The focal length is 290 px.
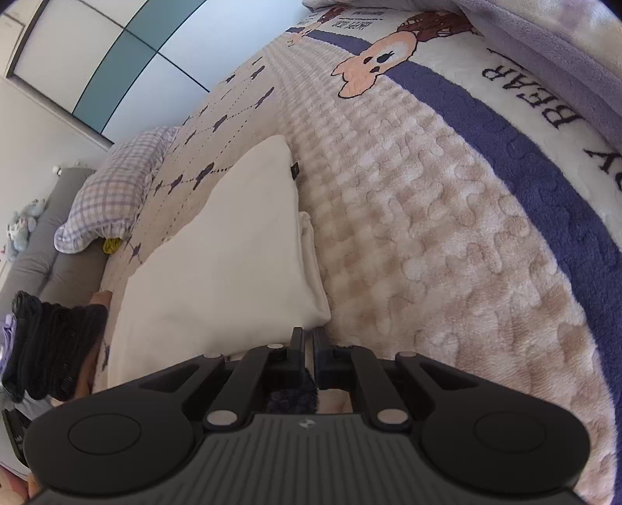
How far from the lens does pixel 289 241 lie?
0.190 metres

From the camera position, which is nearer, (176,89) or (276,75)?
(276,75)

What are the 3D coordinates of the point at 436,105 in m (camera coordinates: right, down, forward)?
(0.101, -0.122, 0.183)

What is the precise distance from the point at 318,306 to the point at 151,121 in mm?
2017

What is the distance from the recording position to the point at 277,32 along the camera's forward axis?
1288 millimetres

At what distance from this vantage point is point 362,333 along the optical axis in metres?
0.151

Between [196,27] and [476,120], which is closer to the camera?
[476,120]

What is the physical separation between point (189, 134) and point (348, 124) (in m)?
0.860

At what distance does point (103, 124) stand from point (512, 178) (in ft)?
7.371

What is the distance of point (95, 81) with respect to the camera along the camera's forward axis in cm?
122.6

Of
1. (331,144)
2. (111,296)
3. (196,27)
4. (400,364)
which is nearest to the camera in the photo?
(400,364)

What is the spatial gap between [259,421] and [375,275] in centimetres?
12.2

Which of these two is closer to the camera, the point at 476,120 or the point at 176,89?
the point at 476,120

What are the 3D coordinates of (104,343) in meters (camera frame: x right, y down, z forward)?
(-0.451, 0.179, 0.513)

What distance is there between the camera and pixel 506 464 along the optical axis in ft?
0.111

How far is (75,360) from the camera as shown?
46.4 centimetres

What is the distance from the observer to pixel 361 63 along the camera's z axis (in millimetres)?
294

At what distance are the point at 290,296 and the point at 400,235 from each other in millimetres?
73

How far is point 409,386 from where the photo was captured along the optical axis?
0.072 metres

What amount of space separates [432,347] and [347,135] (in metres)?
0.205

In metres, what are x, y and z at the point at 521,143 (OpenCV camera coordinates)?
(0.127, -0.071, 0.124)

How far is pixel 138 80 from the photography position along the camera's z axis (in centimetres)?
133.4

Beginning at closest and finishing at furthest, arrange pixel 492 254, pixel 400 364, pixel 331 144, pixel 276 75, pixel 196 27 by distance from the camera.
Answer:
1. pixel 400 364
2. pixel 492 254
3. pixel 331 144
4. pixel 276 75
5. pixel 196 27
